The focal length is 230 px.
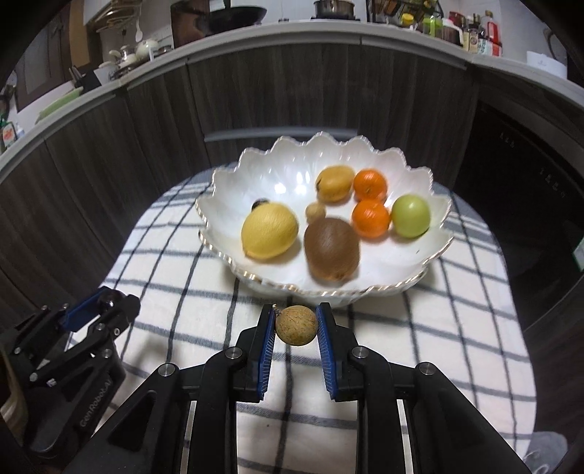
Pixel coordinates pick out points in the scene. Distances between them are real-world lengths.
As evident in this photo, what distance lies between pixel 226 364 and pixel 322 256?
140mm

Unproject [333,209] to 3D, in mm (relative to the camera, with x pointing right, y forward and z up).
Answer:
(51, 296, 55)

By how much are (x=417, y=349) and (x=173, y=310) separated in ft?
0.825

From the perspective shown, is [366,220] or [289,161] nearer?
[366,220]

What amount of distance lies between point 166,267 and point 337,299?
221mm

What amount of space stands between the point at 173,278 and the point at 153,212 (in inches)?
6.79

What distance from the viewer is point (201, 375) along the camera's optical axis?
66 mm

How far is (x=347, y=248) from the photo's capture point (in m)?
0.196

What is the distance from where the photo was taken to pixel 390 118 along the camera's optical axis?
0.601m

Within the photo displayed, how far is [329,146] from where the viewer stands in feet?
1.070

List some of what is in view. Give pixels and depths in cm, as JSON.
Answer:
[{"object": "lemon", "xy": [269, 231], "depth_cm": 21.2}, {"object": "kiwi", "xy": [331, 248], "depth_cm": 19.5}, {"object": "yellow-orange fruit", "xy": [335, 183], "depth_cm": 28.1}, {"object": "green fruit", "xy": [411, 215], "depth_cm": 21.2}, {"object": "small tan round fruit", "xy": [296, 325], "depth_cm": 10.6}, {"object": "white scalloped bowl", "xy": [234, 175], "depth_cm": 28.6}]

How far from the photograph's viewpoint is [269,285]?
0.514 ft

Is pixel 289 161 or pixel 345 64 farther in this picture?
pixel 345 64

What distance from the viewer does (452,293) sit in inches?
8.09

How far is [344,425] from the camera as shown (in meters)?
0.136

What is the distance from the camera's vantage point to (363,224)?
0.789 feet

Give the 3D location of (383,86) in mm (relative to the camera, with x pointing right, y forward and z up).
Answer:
(273, 523, 511)

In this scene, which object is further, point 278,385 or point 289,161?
point 289,161
